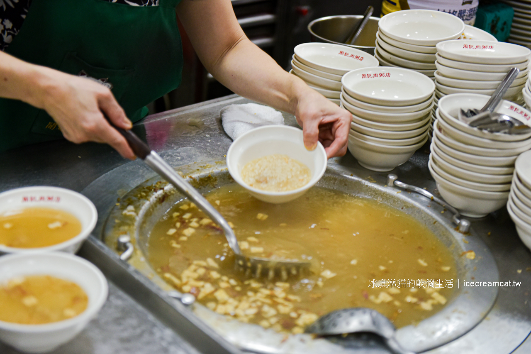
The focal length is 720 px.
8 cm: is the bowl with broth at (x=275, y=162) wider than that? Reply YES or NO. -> YES.
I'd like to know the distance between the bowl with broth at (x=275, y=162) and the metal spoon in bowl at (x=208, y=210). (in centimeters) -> 14.6 cm.
